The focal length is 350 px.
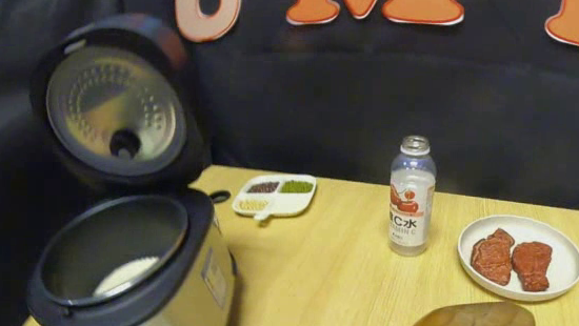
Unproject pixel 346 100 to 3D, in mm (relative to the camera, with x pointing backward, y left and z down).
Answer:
(-682, -111, -146)

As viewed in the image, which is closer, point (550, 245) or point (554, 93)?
point (550, 245)

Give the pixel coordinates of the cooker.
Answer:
(133,299)

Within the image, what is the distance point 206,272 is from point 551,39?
2.169 ft

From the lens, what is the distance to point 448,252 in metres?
0.446

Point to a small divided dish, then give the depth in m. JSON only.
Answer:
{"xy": [277, 196], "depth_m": 0.678}

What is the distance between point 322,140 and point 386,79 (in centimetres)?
21.0

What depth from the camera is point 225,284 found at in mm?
351

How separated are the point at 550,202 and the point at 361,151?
0.434 meters

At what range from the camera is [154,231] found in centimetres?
40.4

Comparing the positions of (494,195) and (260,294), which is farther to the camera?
(494,195)

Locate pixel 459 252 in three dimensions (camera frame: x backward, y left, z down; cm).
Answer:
(-40.3, -22.8, 14.0)

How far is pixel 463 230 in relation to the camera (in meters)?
0.450

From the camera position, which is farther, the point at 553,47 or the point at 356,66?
the point at 356,66

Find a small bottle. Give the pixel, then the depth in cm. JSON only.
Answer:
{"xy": [412, 196], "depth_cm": 40.8}

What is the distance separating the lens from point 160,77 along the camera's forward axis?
28.7 centimetres

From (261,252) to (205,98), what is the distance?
1.663 feet

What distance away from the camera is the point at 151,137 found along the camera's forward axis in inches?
14.01

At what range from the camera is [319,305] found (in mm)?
393

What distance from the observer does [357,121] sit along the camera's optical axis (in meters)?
0.693
